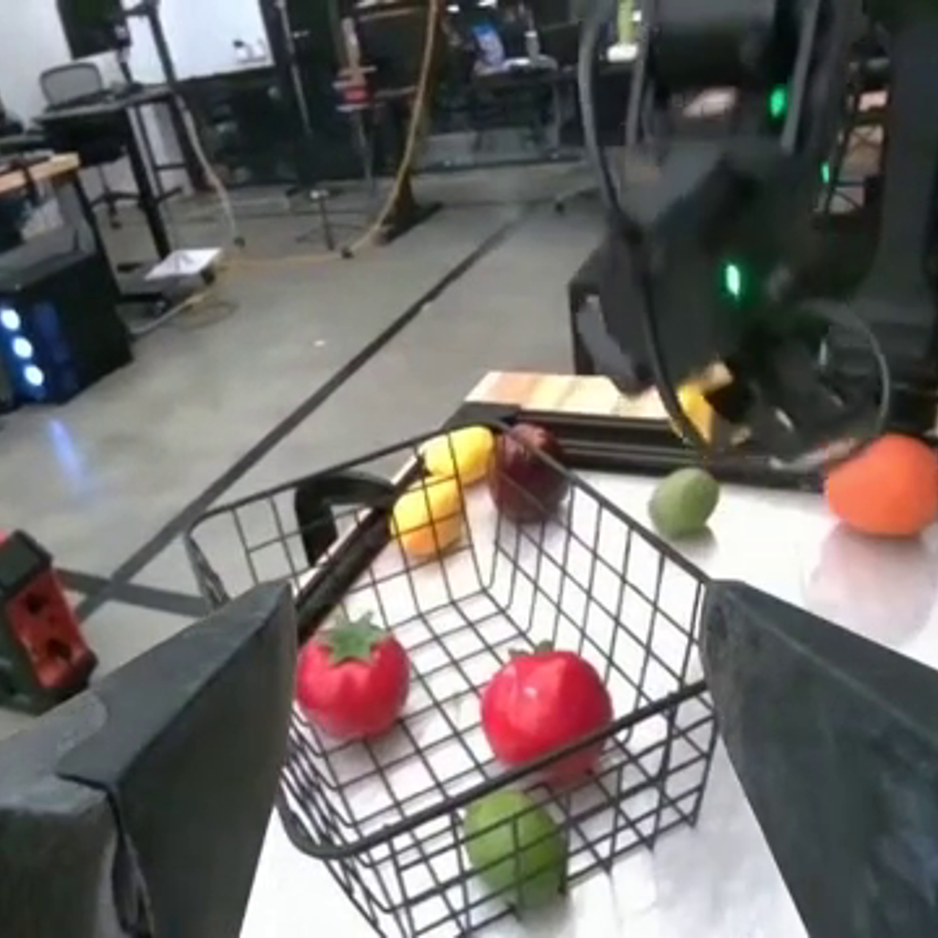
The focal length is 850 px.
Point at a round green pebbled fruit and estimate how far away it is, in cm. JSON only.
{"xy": [519, 858], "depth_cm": 38.4}
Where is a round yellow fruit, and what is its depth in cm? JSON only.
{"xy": [426, 530], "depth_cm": 65.6}
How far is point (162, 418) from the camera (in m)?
3.206
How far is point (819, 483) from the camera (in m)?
0.658
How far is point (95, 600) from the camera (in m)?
2.213
